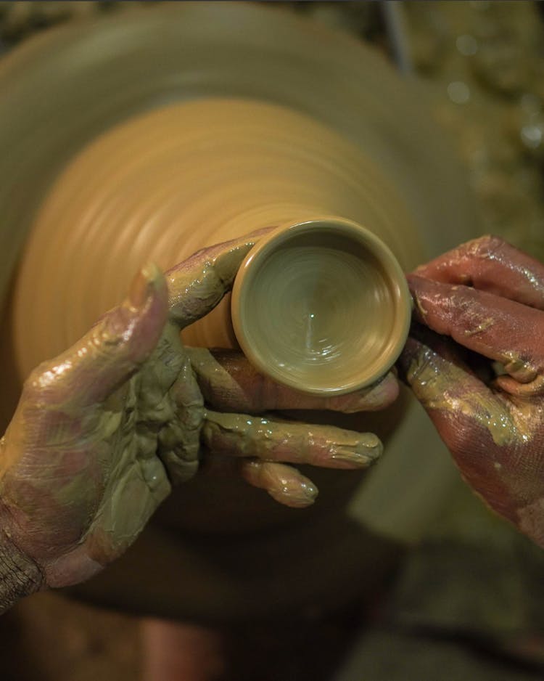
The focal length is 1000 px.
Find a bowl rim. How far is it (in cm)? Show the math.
Position in the image: (280, 240)
Edges: (238, 271), (408, 330)
Size in pixels = sqrt((408 - 238)^2 + (330 - 271)^2) = 180 px
True size: about 7.1 cm
Distance from the camera = focal length * true size / size in pixels = 1000 * 7.1 / 180 = 39.4 cm
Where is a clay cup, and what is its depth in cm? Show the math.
Position in the image: (320, 306)
Edges: (242, 263), (402, 348)
Size in pixels = sqrt((402 - 242)^2 + (348 - 263)^2) = 181 px
True size: about 7.4 cm
Distance from the camera = focal length * true size / size in pixels = 1000 * 7.4 / 181 = 40.9 cm
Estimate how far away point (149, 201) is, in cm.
48.4
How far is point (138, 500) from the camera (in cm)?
42.5
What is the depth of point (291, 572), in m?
0.558
